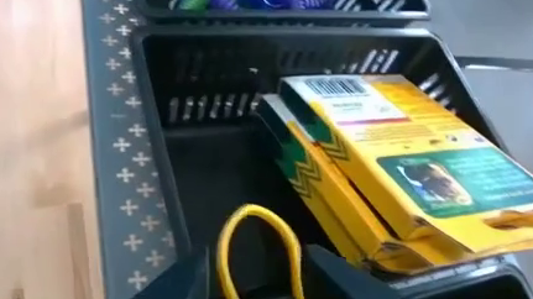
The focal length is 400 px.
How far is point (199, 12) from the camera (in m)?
0.163
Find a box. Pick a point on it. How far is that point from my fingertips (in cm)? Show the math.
Where the fingertips would meet: pixel (264, 270), depth ≈ 10.9 cm
Box: pixel (445, 188), depth ≈ 14.0 cm
Ahead = object depth - fingertip depth = 14.0 - 10.9 = 3.1 cm
Right of the fingertips ≈ 6.7 cm
Down from the fingertips ≈ -2.3 cm
Straight-line distance = √(ahead² + right² + down²) = √(3.1² + 6.7² + (-2.3)²) = 7.7 cm
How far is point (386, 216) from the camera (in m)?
0.135
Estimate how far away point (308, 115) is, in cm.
17.3
